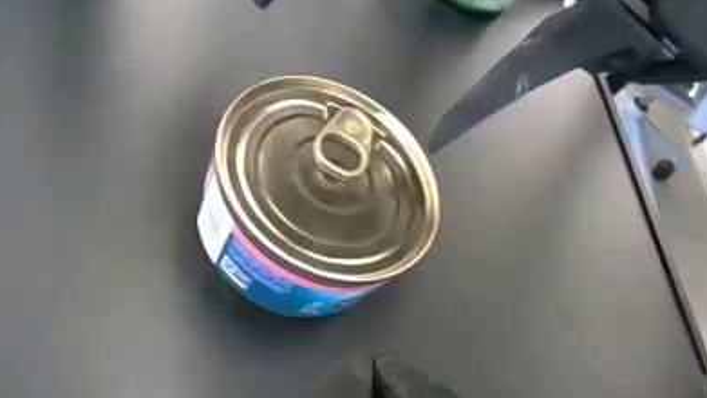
1. Quick one: in the hand's frame, is the round can at (319, 217) up or down from the tool line, and how far? Tell me briefly.
About 0.2 inches up.
2. How far ahead along the tool axis is the round can at (319, 217) from the TCP? Tell me briefly.
Still 3.7 inches.
